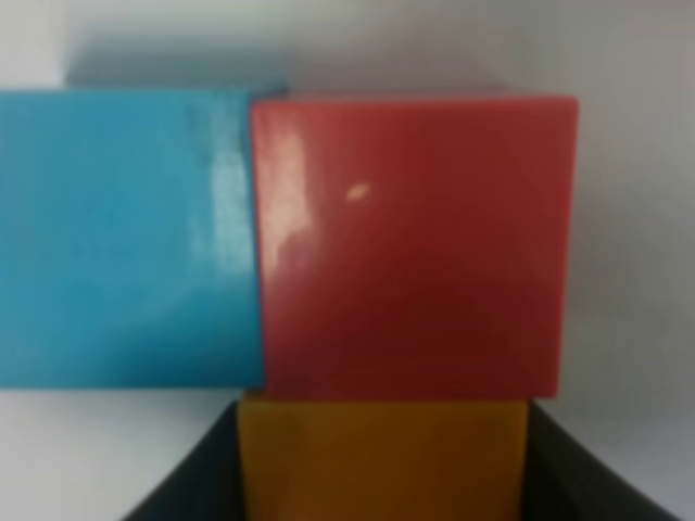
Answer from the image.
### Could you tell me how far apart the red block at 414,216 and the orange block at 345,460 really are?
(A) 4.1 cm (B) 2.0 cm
(A)

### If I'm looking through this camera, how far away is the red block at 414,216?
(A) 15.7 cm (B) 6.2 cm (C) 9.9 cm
(C)

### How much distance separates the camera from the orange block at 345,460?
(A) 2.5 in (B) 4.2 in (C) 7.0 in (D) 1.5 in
(B)

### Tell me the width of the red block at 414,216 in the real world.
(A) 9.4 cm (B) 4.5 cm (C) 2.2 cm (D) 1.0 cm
(B)

